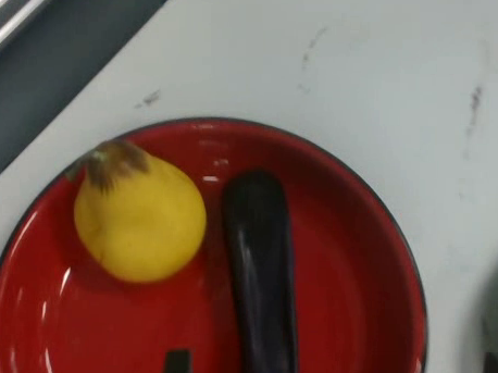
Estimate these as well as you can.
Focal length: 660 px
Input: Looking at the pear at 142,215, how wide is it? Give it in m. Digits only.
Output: 0.075
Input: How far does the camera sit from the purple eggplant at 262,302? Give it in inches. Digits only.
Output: 14.5
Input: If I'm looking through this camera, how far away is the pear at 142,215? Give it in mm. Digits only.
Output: 360
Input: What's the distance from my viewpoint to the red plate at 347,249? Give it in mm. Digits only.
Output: 394
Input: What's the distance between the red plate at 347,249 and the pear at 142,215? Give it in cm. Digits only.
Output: 12.4
